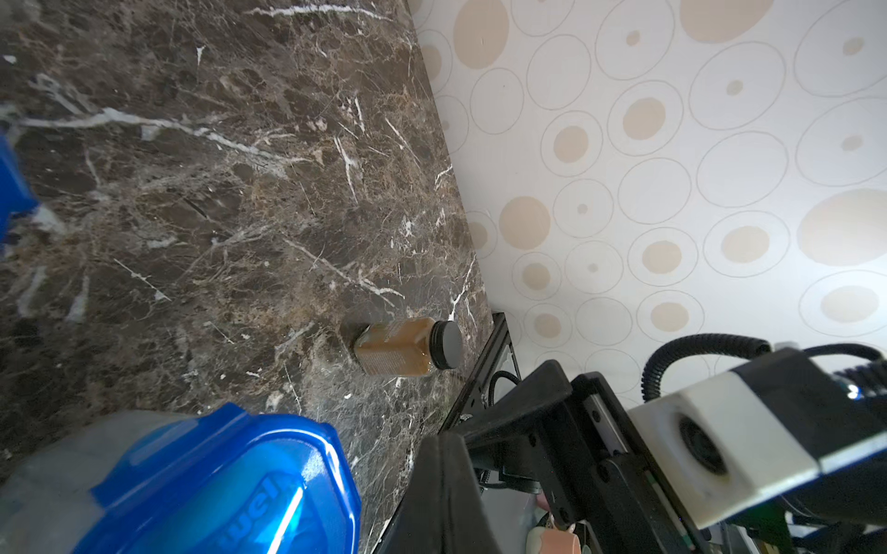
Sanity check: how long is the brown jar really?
11.0 centimetres

